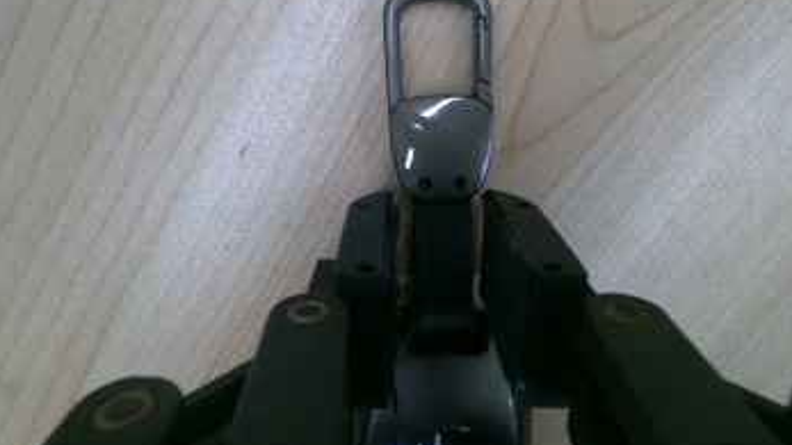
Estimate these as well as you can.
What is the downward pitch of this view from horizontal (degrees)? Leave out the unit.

74

